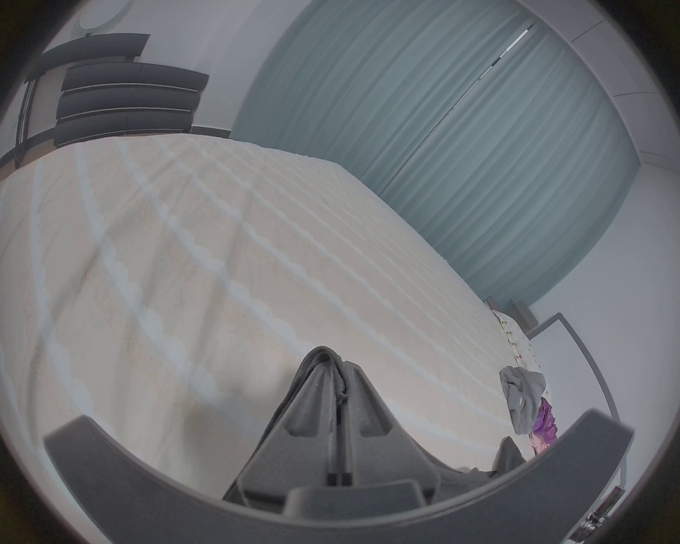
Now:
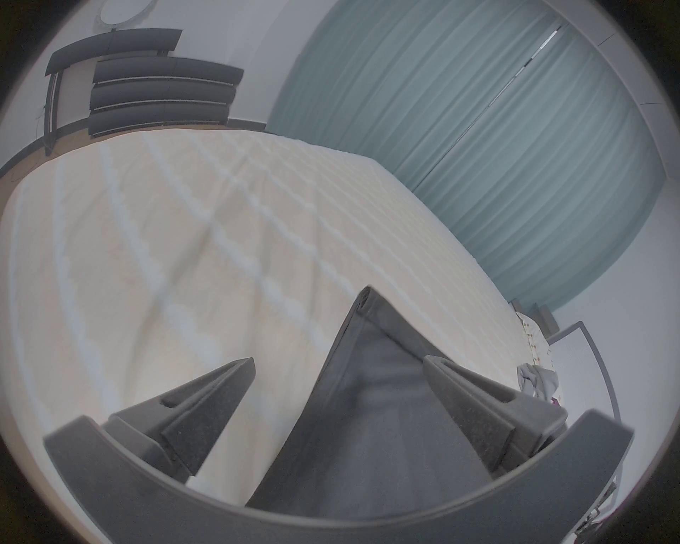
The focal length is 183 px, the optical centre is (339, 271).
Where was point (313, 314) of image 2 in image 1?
[205, 357]
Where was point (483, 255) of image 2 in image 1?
[455, 256]
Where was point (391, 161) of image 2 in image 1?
[358, 165]
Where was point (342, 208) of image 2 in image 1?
[280, 212]
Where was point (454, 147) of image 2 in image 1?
[422, 149]
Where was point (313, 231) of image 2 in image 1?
[230, 242]
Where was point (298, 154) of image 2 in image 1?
[241, 156]
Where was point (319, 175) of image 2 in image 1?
[260, 177]
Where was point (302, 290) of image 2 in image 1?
[194, 324]
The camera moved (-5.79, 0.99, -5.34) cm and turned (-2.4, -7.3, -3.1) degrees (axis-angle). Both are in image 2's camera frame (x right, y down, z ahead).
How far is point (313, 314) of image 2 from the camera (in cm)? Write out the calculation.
Match in image 1: (205, 357)
Lens distortion: too large to triangulate
Depth ≈ 17.0 cm
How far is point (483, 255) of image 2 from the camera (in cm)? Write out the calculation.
Match in image 1: (455, 256)
Lens distortion: too large to triangulate
Depth ≈ 122.0 cm
